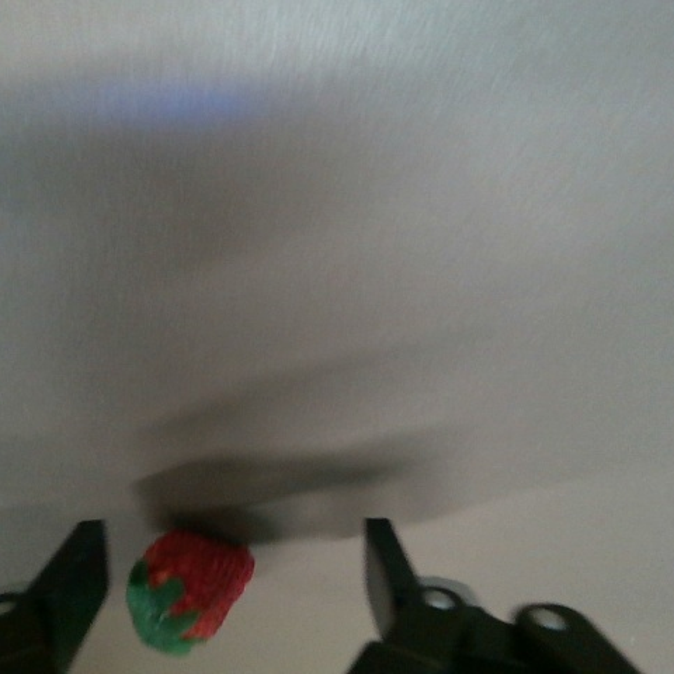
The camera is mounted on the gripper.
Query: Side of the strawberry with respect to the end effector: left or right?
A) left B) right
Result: A
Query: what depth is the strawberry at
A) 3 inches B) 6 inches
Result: B
